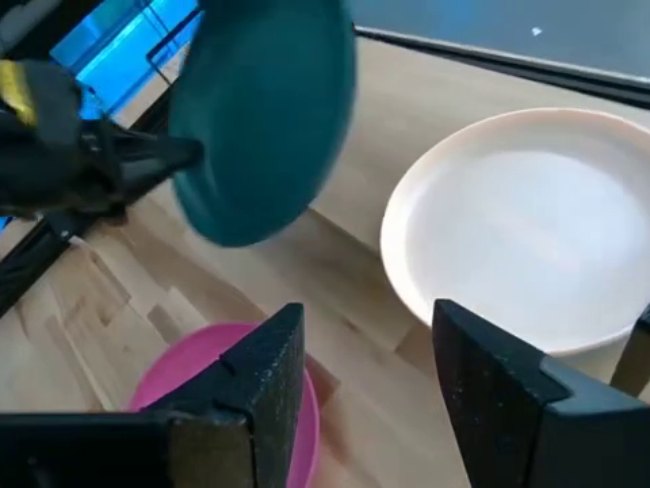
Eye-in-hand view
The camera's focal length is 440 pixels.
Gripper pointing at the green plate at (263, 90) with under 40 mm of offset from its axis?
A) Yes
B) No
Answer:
B) No
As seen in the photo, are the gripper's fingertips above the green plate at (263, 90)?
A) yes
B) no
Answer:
B) no
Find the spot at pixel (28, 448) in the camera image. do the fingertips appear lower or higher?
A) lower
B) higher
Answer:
B) higher
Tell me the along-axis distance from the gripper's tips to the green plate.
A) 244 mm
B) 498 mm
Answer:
A) 244 mm
